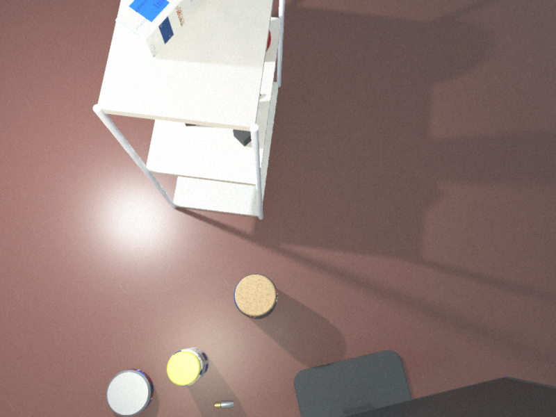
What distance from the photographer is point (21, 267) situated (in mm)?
1045

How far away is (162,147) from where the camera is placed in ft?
2.759

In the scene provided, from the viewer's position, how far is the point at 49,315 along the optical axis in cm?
102.3

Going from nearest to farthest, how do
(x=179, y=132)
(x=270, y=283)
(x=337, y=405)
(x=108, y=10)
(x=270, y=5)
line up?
1. (x=270, y=5)
2. (x=179, y=132)
3. (x=270, y=283)
4. (x=337, y=405)
5. (x=108, y=10)

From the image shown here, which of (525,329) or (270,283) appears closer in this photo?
(270,283)

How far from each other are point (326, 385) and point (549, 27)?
3.184ft

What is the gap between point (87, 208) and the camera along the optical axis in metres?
1.075

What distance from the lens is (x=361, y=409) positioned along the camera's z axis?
3.119 ft

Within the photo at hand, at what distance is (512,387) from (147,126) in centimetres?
86.9

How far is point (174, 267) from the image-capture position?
1.050 m

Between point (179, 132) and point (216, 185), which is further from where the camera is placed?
point (216, 185)

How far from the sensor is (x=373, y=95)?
1.147 meters

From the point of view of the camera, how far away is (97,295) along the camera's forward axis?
40.71 inches

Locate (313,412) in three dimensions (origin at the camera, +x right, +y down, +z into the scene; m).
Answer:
(0.068, 0.396, 0.980)

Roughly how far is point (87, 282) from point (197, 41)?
62.5 cm

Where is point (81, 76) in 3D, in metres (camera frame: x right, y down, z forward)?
(-0.445, -0.298, 1.145)

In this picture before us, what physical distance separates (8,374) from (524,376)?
102.4cm
